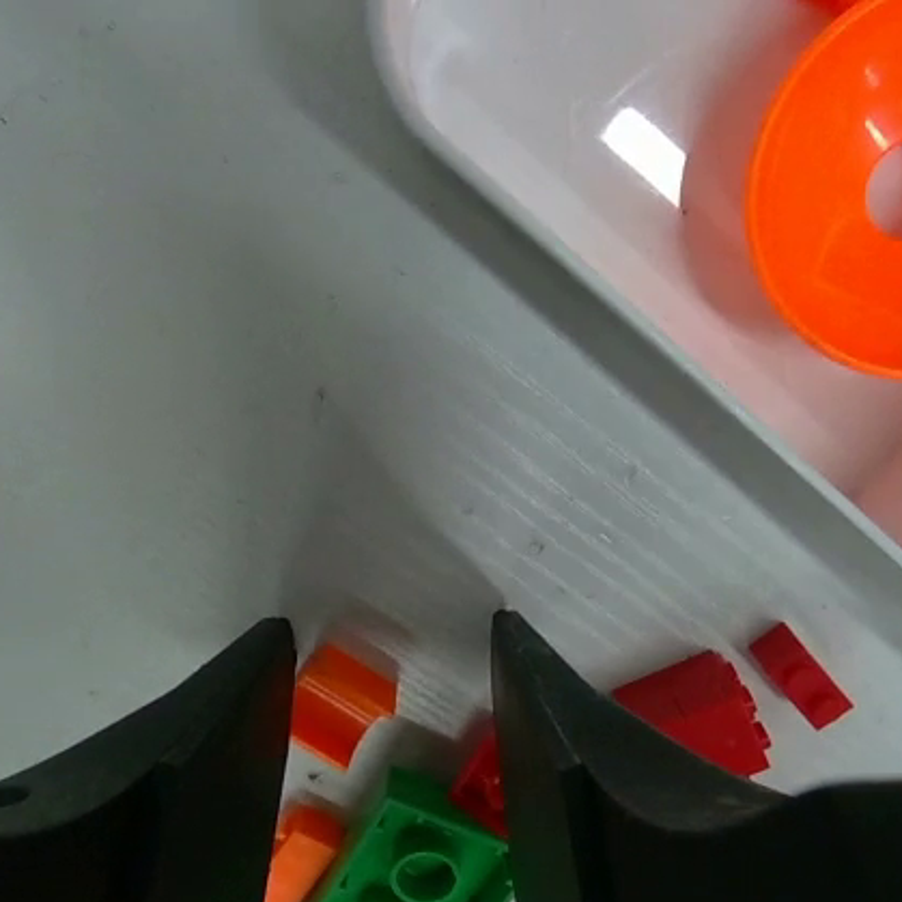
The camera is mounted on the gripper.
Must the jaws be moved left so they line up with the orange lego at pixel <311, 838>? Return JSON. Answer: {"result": true}
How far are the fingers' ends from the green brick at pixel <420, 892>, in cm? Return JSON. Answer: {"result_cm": 5}
